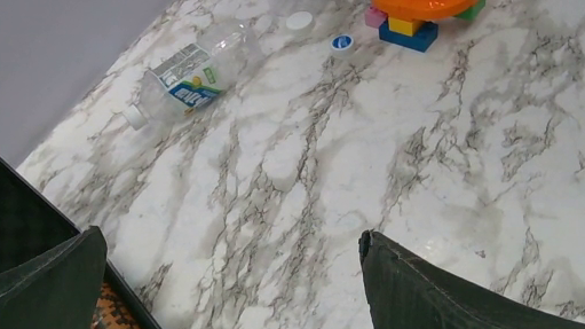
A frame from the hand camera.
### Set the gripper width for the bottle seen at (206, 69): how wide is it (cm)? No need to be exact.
7 centimetres

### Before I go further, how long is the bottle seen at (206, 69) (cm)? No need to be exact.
20 centimetres

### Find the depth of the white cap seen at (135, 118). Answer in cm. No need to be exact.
57 centimetres

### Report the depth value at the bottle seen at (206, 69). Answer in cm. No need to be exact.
56 centimetres

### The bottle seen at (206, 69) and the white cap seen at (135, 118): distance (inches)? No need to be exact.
4 inches

